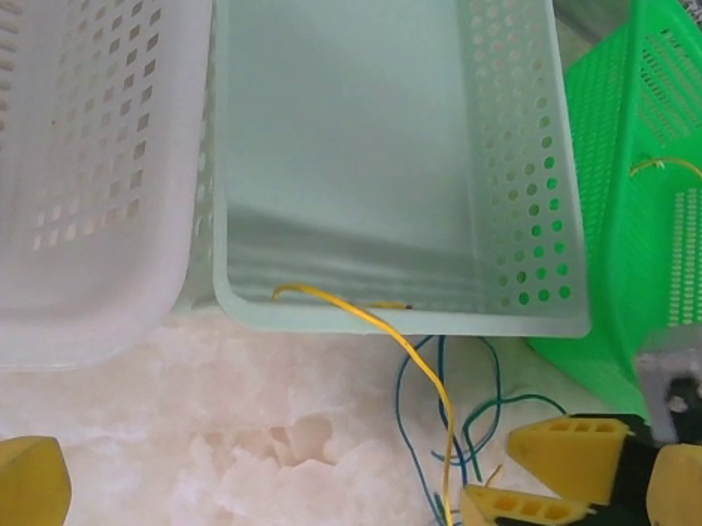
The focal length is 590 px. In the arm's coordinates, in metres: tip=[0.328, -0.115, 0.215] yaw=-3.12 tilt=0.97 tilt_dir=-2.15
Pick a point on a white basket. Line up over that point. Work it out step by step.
White basket: pixel (51, 12)
Spot straight below the gripper: (50, 445)
Gap right in the picture ≈ -0.030 m
Gap up in the picture ≈ 0.194 m
Picture right, in the arm's axes = (cos(yaw), sin(yaw)) = (cos(-3.12), sin(-3.12)) = (-1.000, -0.022)
Picture up, in the arm's axes = (-sin(yaw), cos(yaw)) = (0.022, -1.000)
Move = gap right × picture right + gap up × picture up = -0.030 × (-1.000, -0.022) + 0.194 × (0.022, -1.000) = (0.034, -0.193) m
New position = tip + move = (0.328, -0.115) + (0.034, -0.193) = (0.362, -0.308) m
Distance to move = √(0.034² + (-0.193)²) = 0.196 m
Lined up before the move (within 0.02 m)? 0.196 ≥ 0.02, so no
